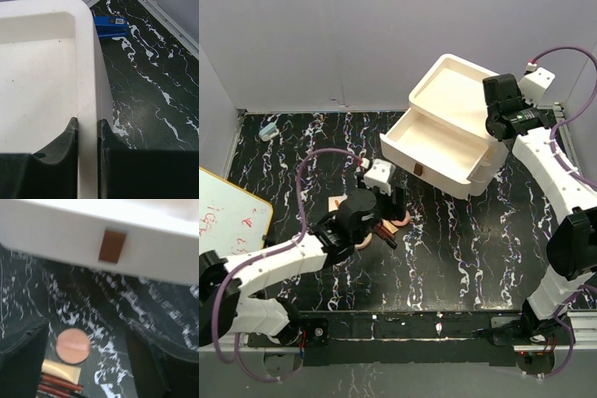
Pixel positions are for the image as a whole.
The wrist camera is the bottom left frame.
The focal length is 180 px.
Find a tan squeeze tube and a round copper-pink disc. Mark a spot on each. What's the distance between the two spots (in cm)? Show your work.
Tan squeeze tube: pixel (61, 371), depth ≈ 28.5 cm
Round copper-pink disc: pixel (72, 346), depth ≈ 30.8 cm
Difference across the image ≈ 3.8 cm
Depth difference = 30.8 − 28.5 = 2.3 cm
Distance = √(difference across the image² + depth difference²) = √(3.8² + 2.3²) = 4.4 cm
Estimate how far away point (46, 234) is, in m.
0.170
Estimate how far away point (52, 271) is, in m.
0.380
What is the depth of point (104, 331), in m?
0.334
